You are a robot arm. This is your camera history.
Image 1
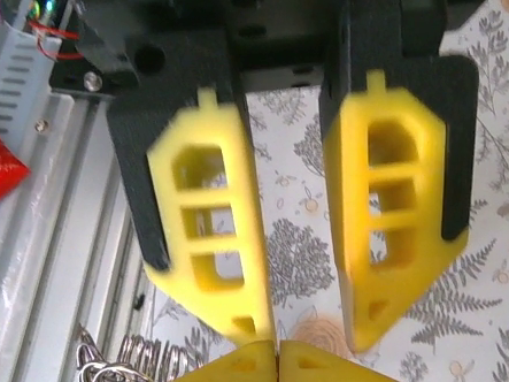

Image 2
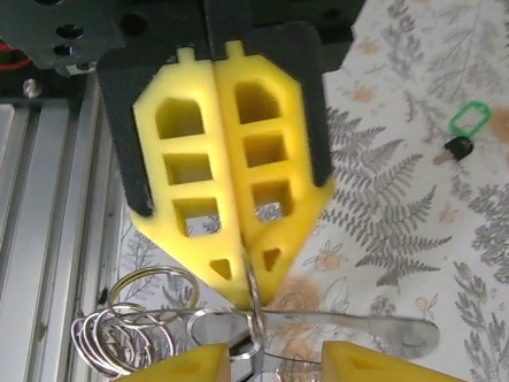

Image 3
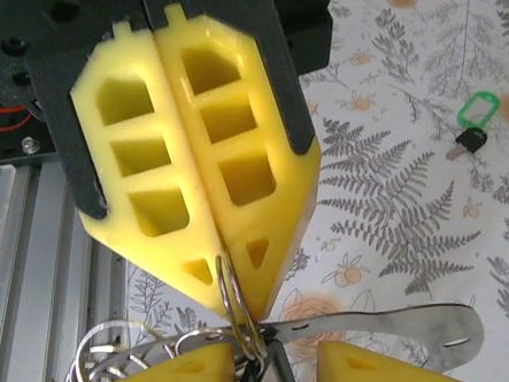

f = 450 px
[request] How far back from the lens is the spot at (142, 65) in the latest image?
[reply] ~9.0cm
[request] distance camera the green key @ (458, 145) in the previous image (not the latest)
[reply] ~36.1cm
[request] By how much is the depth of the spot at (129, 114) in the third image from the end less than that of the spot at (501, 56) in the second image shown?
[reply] 32.9cm
